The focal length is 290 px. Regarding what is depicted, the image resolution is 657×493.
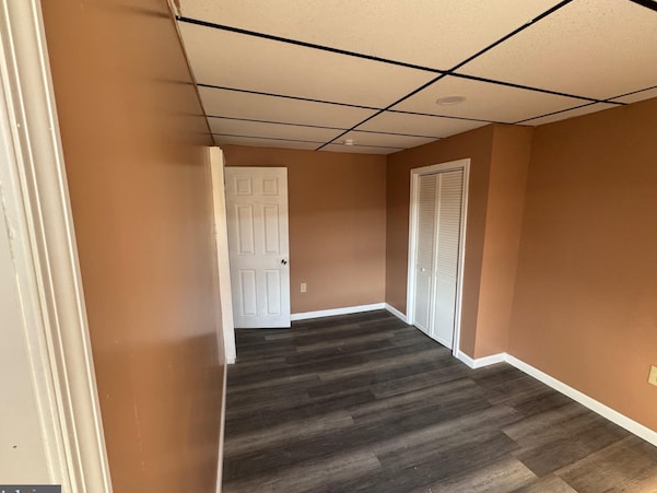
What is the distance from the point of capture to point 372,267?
4221mm

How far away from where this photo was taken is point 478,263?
2691 mm

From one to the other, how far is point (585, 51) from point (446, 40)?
25.0 inches

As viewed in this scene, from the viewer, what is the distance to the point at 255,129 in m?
2.66

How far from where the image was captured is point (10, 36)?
0.27 metres

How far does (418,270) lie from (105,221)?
3506 millimetres

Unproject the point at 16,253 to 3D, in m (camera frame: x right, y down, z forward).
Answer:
(-0.30, 0.01, 0.28)

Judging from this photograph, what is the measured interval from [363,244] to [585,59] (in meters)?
2.97

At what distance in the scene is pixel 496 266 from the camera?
2.70 meters

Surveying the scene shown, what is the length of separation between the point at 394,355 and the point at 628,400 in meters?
1.72

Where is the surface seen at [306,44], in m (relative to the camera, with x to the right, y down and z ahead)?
(-0.09, -0.84, 1.24)

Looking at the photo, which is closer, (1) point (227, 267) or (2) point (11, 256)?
(2) point (11, 256)

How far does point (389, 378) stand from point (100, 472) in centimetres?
259

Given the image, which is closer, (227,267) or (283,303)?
(227,267)

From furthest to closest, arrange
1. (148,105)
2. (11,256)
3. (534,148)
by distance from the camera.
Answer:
(534,148), (148,105), (11,256)

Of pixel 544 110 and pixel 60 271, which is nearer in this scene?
pixel 60 271

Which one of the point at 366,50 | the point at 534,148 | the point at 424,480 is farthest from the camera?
the point at 534,148

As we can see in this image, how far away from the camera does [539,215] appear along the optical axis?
2.55 meters

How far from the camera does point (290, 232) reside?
3.73 m

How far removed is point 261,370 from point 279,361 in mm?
205

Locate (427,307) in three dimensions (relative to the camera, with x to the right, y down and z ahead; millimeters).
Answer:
(1169, 722, 3462)

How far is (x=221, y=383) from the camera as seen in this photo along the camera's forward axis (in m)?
2.23

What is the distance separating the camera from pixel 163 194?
817 millimetres
